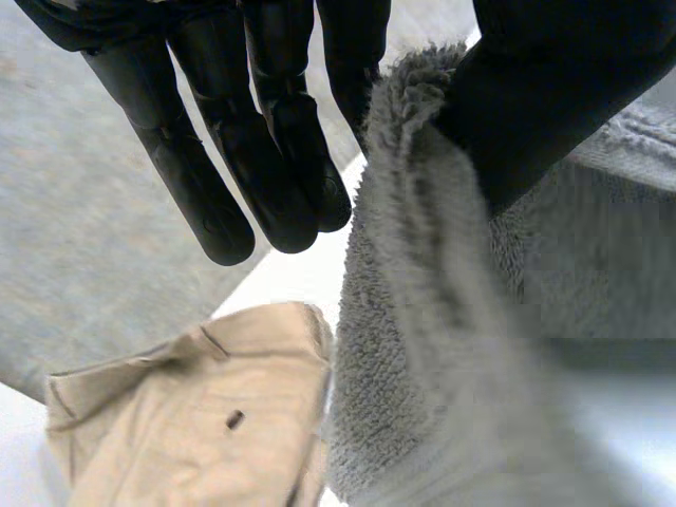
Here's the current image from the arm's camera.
<question>Which has the lower depth value, the point at column 151, row 359 or the point at column 295, row 311?</question>
<answer>the point at column 295, row 311</answer>
<question>Which is more close to camera, the beige cloth at column 189, row 411 or the point at column 81, row 352?</question>
<answer>the beige cloth at column 189, row 411</answer>
<question>Work out how far the point at column 123, row 453 is from the camera's viewpoint. [centimeters]</question>
<answer>about 36.6 centimetres</answer>
<question>Work out how far the point at column 145, row 219 is from the camera's viewpoint. [centimeters]</question>
<answer>about 59.4 centimetres</answer>
<question>Along the viewing direction, how far away is the point at column 303, row 397? [centimeters]</question>
<answer>about 31.4 centimetres</answer>
